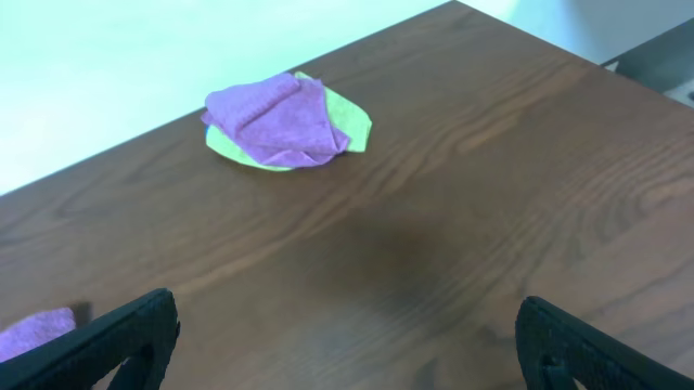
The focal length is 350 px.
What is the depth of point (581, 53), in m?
1.126
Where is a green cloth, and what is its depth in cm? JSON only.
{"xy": [348, 117], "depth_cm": 49.0}
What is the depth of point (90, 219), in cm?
48.8
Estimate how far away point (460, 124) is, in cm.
48.9
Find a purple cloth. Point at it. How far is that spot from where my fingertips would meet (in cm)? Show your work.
Where the fingertips would meet: at (343, 322), depth ≈ 9.5 cm
Purple cloth: at (268, 113), depth ≈ 45.8 cm
Forward = object depth − fingertip depth = 45.8 − 9.5 = 36.3 cm
Right of the fingertips ≈ -9.8 cm
Down from the fingertips ≈ -13.9 cm
Distance = √(forward² + right² + down²) = √(36.3² + (-9.8)² + (-13.9)²) = 40.1 cm
